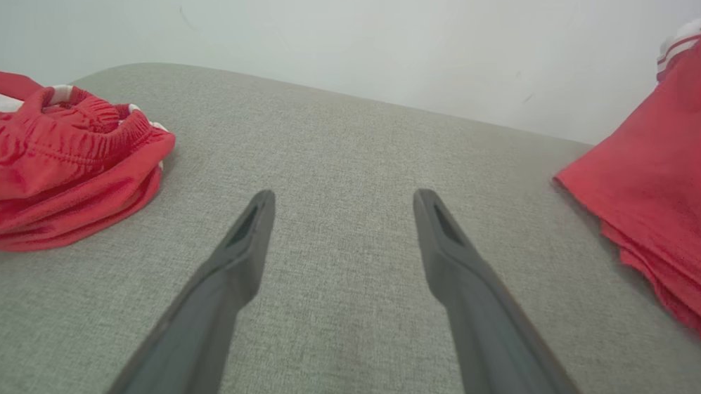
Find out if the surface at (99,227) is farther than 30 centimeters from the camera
no

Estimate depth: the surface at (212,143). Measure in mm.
It's roughly 282 millimeters from the lens.

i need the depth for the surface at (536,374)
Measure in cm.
The camera is 5.8 centimeters from the surface at (536,374).

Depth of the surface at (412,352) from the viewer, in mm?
175 millimeters from the camera.

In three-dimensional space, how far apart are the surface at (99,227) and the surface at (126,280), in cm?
~4.2 centimeters

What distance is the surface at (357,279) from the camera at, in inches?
The surface at (357,279) sits about 7.9 inches away.

